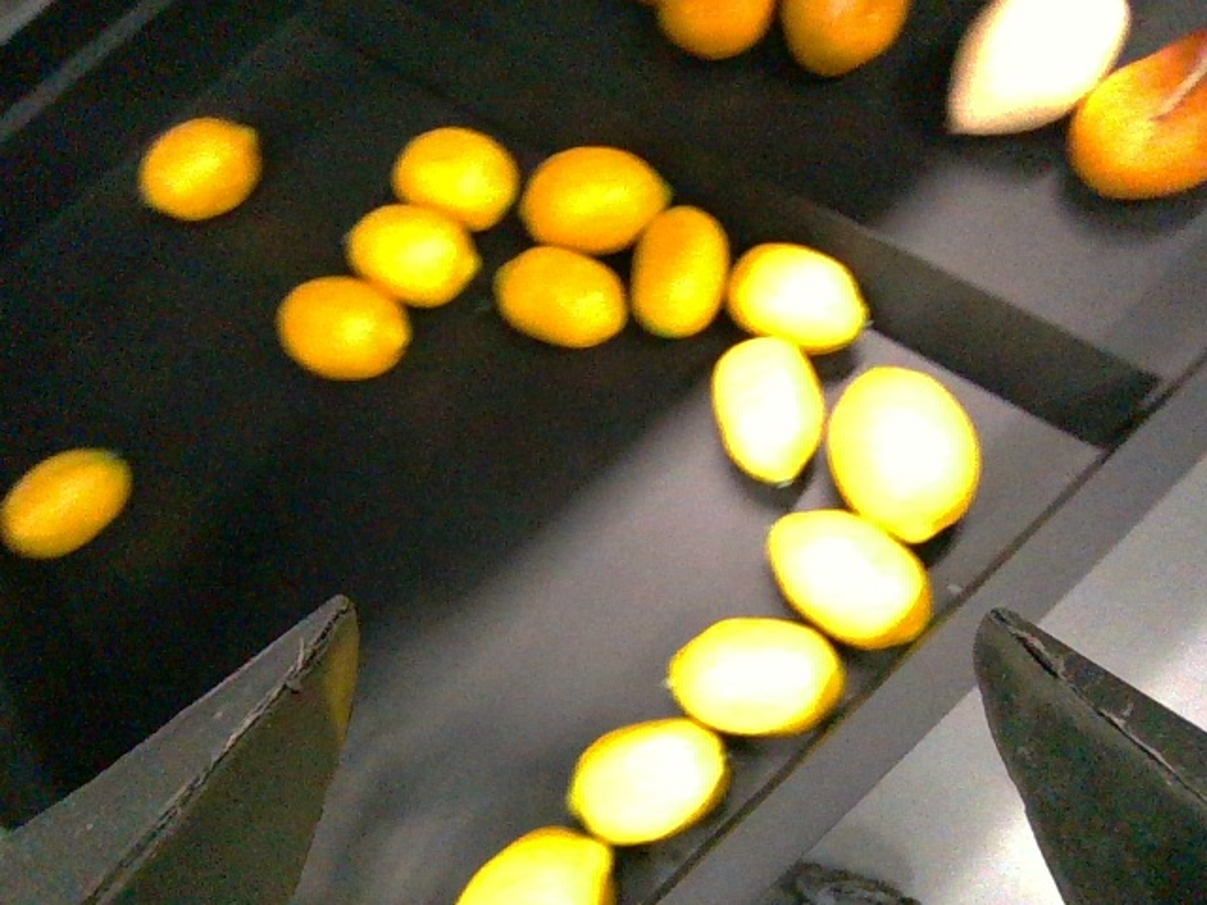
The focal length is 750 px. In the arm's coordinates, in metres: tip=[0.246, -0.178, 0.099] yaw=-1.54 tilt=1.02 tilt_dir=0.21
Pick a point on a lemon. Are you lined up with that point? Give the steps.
Lemon: at (902, 447)
Going straight down, the gripper lands at: (781, 781)
Gap right in the picture ≈ 0.070 m
Gap up in the picture ≈ 0.137 m
Picture right, in the arm's axes = (cos(yaw), sin(yaw)) = (cos(-1.54), sin(-1.54)) = (0.031, -1.000)
Picture up, in the arm's axes = (-sin(yaw), cos(yaw)) = (1.000, 0.031)
Move = gap right × picture right + gap up × picture up = 0.070 × (0.031, -1.000) + 0.137 × (1.000, 0.031) = (0.139, -0.066) m
New position = tip + move = (0.246, -0.178) + (0.139, -0.066) = (0.385, -0.244) m
Distance to move = √(0.139² + (-0.066)²) = 0.154 m
Lined up (within 0.02 m)? 0.154 ≥ 0.02, so no
